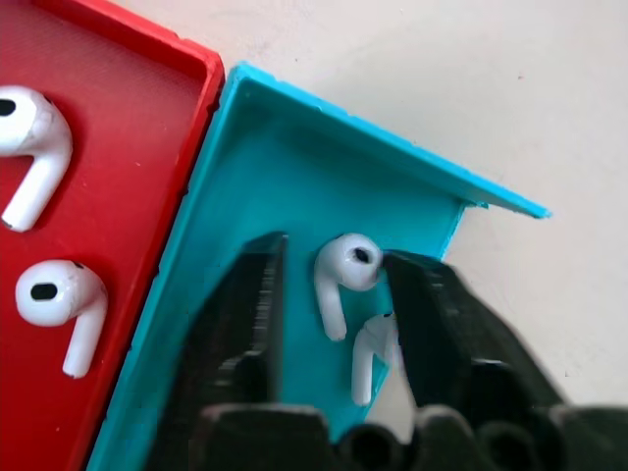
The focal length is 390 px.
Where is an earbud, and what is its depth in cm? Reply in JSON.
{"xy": [57, 291], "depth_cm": 9.1}
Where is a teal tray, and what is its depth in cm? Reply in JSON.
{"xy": [292, 166], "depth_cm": 10.8}
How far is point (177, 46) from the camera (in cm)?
7.9
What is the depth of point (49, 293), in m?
0.09
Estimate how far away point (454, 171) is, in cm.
8.1
